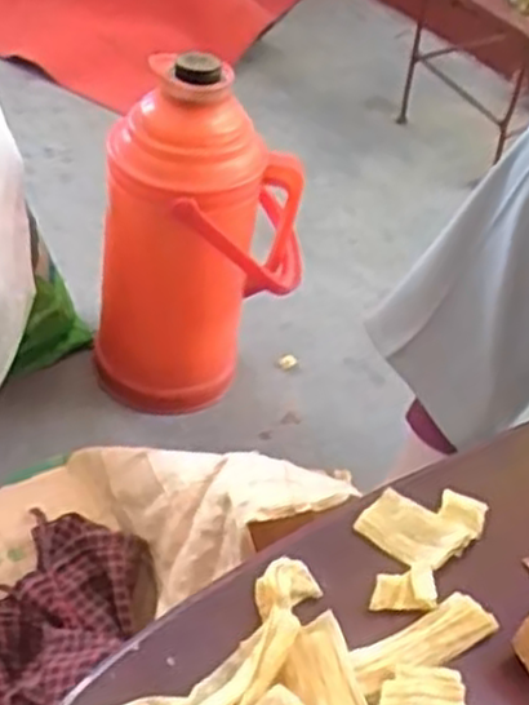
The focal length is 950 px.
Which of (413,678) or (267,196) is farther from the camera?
(267,196)

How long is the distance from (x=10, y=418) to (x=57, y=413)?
51mm

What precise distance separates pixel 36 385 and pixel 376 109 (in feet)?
3.202

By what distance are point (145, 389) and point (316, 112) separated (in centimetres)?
85.5

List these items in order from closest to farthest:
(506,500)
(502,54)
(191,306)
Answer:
(506,500)
(191,306)
(502,54)

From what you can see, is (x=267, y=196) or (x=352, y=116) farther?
(x=352, y=116)

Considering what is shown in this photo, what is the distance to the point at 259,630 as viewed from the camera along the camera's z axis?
13.78 inches

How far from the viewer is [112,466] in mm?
789

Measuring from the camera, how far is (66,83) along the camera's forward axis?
62.00 inches

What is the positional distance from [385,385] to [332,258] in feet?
0.810

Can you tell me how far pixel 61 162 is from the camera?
142.0 cm

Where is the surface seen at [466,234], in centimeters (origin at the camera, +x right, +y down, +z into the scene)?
(16.9, -9.9, 80.2)

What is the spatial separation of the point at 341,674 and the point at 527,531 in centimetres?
11.8

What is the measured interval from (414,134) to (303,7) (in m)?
0.525

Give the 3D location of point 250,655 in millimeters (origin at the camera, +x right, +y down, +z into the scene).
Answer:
(-5, 109, 346)

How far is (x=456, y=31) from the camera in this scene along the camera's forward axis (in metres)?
1.607

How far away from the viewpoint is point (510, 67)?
184.3cm

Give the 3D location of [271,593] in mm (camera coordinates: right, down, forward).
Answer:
(2, 91, 363)

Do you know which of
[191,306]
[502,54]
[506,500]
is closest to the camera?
[506,500]

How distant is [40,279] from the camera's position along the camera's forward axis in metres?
1.002

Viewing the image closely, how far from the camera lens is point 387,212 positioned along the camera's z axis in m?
1.500

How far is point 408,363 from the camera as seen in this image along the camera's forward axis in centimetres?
84.1

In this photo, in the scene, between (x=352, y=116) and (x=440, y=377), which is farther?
(x=352, y=116)
